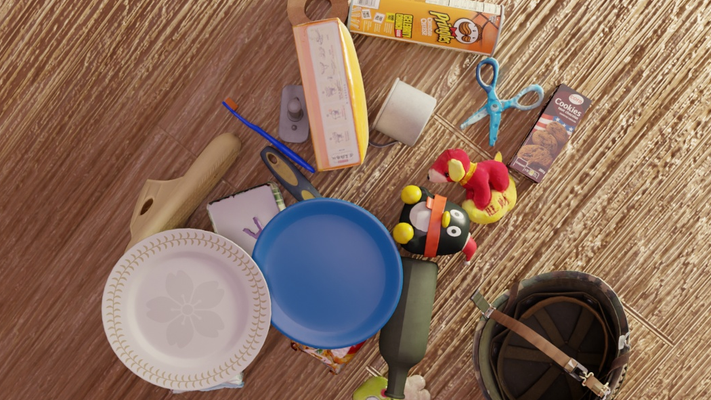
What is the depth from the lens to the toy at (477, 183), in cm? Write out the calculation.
Edge pixels: (429, 180), (514, 180)
Real size parallel to the image plane: about 12.6 cm
Size in pixels = 514 - 429 = 85 px
Focal length: about 620 px
Depth = focal length * real size / size in pixels = 620 * 12.6 / 85 = 91.9 cm
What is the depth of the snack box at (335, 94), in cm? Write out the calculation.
Edge pixels: (321, 20), (346, 168)
Real size parallel to the image plane: about 21.3 cm
Size in pixels = sqrt((346 - 321)^2 + (168 - 20)^2) = 150 px
Depth = focal length * real size / size in pixels = 620 * 21.3 / 150 = 88.0 cm
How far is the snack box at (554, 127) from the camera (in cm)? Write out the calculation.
Edge pixels: (576, 91), (524, 175)
Real size parallel to the image plane: about 14.8 cm
Size in pixels = sqrt((576 - 524)^2 + (175 - 91)^2) = 99 px
Depth = focal length * real size / size in pixels = 620 * 14.8 / 99 = 92.7 cm
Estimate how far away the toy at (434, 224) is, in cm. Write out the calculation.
Edge pixels: (393, 227), (476, 248)
Real size parallel to the image plane: about 12.6 cm
Size in pixels = sqrt((476 - 393)^2 + (248 - 227)^2) = 86 px
Depth = focal length * real size / size in pixels = 620 * 12.6 / 86 = 90.8 cm
